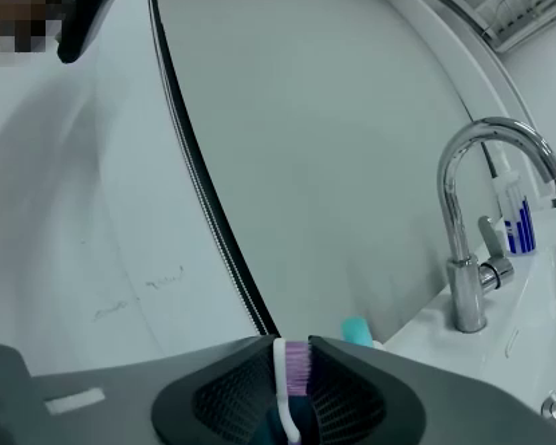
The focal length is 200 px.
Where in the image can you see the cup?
(268, 444)

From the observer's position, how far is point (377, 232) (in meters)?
0.478

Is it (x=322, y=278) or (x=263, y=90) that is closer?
(x=322, y=278)

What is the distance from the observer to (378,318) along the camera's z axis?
1.373ft

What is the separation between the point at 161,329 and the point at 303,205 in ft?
1.147

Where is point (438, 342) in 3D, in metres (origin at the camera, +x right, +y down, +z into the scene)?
(0.219, 0.161, 0.198)

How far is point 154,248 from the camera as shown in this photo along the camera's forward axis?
189 mm

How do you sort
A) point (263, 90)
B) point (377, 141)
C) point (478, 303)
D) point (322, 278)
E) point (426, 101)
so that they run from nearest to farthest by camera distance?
point (478, 303) → point (322, 278) → point (263, 90) → point (377, 141) → point (426, 101)

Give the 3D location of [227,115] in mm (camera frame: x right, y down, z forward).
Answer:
(-120, -249, 449)

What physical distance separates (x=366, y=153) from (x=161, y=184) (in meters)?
0.522

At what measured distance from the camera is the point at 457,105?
2.953 feet

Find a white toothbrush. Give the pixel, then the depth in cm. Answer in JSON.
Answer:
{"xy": [282, 373], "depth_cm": 8.9}

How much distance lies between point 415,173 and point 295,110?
0.440 meters

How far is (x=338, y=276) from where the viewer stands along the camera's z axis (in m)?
0.420

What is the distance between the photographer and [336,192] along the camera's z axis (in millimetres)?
474

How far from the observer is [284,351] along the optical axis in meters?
0.090

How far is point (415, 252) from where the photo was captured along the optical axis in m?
0.503

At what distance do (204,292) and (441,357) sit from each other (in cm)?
30.2

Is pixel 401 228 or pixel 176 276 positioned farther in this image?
pixel 401 228
